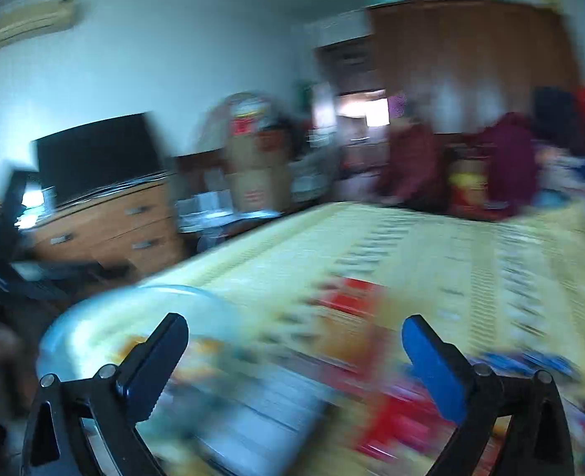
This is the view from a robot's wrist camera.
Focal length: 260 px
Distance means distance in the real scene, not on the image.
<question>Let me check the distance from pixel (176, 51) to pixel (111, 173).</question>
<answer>Roughly 1120 mm in a straight line.</answer>
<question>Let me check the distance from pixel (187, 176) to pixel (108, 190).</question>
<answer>Roughly 648 mm in a straight line.</answer>
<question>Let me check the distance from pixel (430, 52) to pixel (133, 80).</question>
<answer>Roughly 2183 mm in a straight line.</answer>
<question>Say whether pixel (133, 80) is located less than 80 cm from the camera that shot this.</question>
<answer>No</answer>
